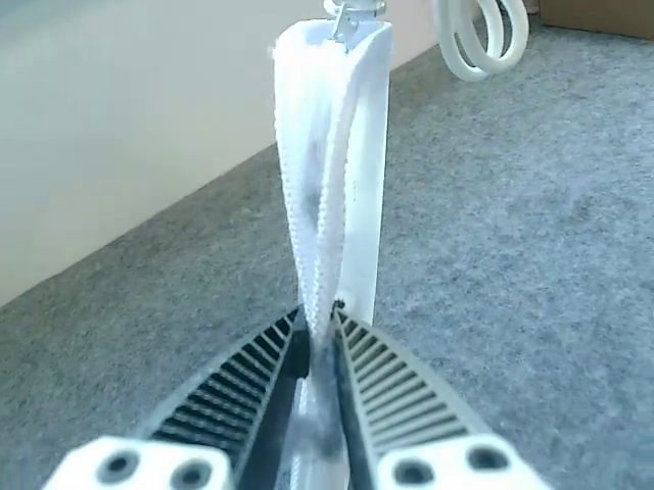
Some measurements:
depth reading for point column 367, row 365 = 0.102 metres
distance between point column 476, row 296 and point column 426, row 324 = 0.046 metres
closer one (point column 206, row 466, point column 484, row 391) = point column 206, row 466
more remote of point column 476, row 296 and the pouch at column 333, row 152 = point column 476, row 296
point column 411, row 261 depth (from camera) = 0.417 metres
camera range to point column 426, row 324 = 0.365 metres
the pouch at column 333, row 152–point column 361, row 334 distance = 0.051 metres
